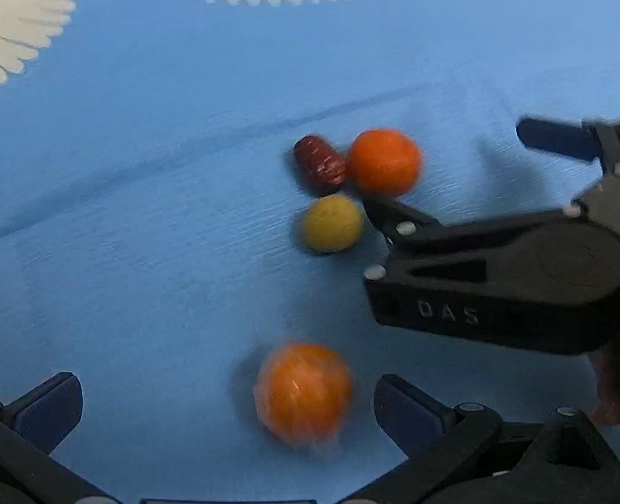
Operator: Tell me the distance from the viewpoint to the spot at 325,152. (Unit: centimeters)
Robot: 21.4 centimeters
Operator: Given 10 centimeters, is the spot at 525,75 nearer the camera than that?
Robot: no
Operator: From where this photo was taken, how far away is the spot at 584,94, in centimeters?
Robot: 29.9 centimeters
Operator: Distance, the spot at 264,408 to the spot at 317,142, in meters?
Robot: 0.127 meters
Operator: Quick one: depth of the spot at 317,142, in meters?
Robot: 0.216 meters
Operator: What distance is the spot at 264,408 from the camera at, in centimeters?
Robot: 15.3 centimeters
